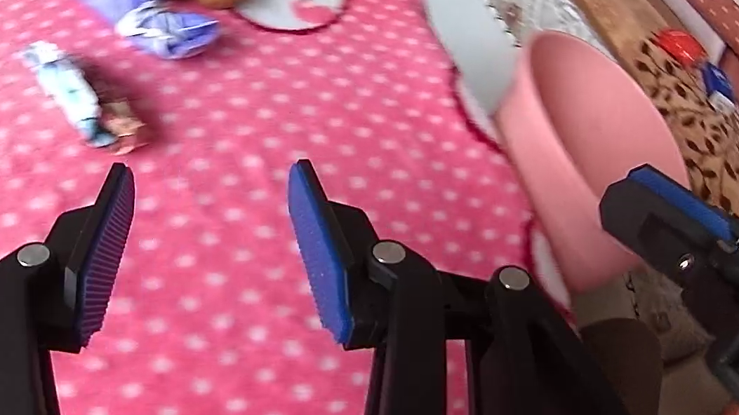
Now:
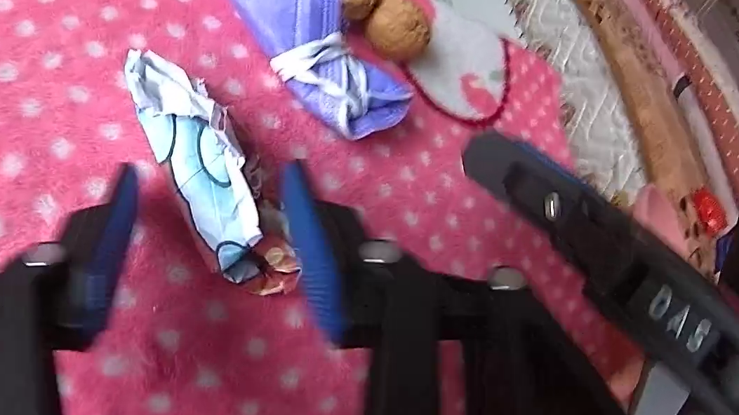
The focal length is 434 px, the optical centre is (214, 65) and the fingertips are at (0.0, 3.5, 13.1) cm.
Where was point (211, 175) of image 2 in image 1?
[68, 89]
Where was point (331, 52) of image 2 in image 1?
[149, 12]
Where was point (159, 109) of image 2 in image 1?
[41, 65]
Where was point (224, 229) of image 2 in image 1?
[80, 113]
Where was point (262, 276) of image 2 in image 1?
[118, 142]
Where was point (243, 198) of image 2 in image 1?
[83, 92]
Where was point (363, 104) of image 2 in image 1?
[180, 36]
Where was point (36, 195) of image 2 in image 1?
out of view
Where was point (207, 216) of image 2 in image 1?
[69, 109]
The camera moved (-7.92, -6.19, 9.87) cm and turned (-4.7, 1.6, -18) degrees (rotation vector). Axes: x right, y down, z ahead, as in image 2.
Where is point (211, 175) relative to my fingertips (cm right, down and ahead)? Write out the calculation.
Same point in image 1: (68, 89)
Lens distortion: small
Corrected for the turn = (68, 89) rotated by (4.7, -1.6, 18) degrees = (59, 5)
Parallax in y = 5 - 175 = -170 px
Pixels from centre = 5 - 65 = -60 px
Depth = (focal length · move down - pixels from centre · move ahead) / parallax = (434 · (-6.19) - (-60) · 9.87) / (-170) = (-2686.46 - (-592.2)) / (-170) = -2094.26 / (-170) = 12.3 cm
Right of the camera = (x - centre x) · depth / focal length = (211 - 214) · 12.3 / 434 = -0.1 cm
Down from the camera = (y - centre y) · depth / focal length = (175 - 65) · 12.3 / 434 = 3.1 cm
From the fingertips = (right, down, depth) - fingertips = (-0.1, 3.1, 12.3) - (0.0, 3.5, 13.1) = (-0.1, -0.4, -0.8) cm
Is that point where the fingertips would close? yes
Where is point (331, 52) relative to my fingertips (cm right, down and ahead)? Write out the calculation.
Same point in image 1: (149, 12)
Lens distortion: small
Corrected for the turn = (149, 12) rotated by (4.7, -1.6, 18) degrees = (161, -44)
Parallax in x = 161 - 331 = -170 px
Pixels from centre = 161 - 214 = -53 px
Depth = (focal length · move right - pixels from centre · move ahead) / parallax = (434 · (-7.92) - (-53) · 9.87) / (-170) = (-3437.28 - (-523.11)) / (-170) = -2914.17 / (-170) = 17.1 cm
Right of the camera ≈ 4.8 cm
Down from the camera ≈ -0.5 cm
From the fingertips = (right, down, depth) - fingertips = (4.8, -0.5, 17.1) - (0.0, 3.5, 13.1) = (4.8, -4.0, 4.0) cm
Is that point where the fingertips would close? no
